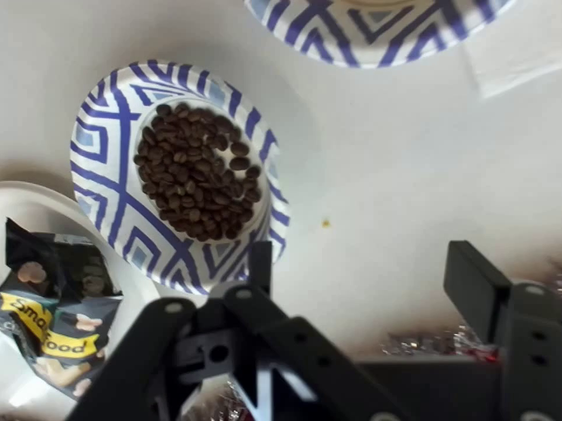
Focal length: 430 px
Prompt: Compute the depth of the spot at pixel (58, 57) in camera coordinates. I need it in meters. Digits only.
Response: 0.29

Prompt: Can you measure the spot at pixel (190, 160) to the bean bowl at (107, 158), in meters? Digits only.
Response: 0.06

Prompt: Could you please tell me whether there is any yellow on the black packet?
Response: Yes, the black packet has yellow on it.

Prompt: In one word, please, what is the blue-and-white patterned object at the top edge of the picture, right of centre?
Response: Bowl

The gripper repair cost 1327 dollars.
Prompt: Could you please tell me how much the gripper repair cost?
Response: 1327 dollars

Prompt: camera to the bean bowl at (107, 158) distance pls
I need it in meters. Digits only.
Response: 0.29

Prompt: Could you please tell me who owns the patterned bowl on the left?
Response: The photo can't tell me that.

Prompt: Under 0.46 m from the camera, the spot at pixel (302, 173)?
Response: Yes

